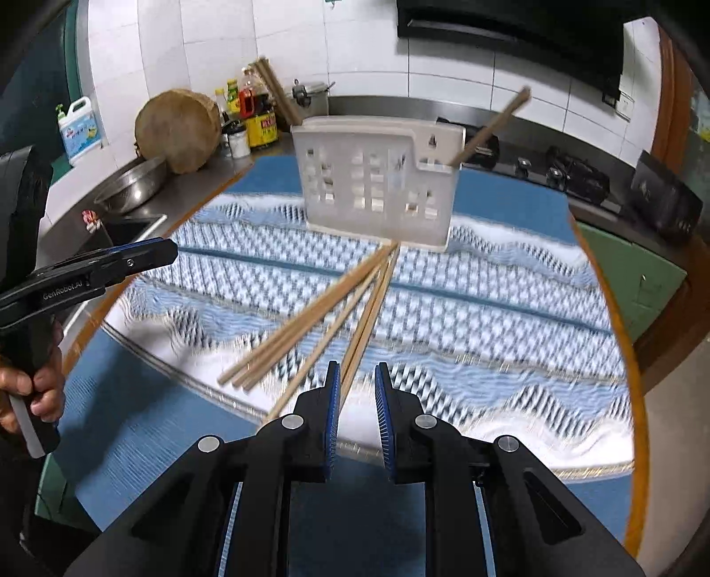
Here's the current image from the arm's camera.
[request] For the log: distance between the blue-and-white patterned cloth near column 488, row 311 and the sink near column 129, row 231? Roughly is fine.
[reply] 74 cm
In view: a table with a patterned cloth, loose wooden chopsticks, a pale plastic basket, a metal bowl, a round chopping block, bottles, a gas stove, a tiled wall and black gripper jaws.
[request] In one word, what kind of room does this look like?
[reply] Kitchen
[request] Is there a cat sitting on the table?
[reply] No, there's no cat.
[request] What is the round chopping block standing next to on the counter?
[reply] It is standing next to a metal bowl.
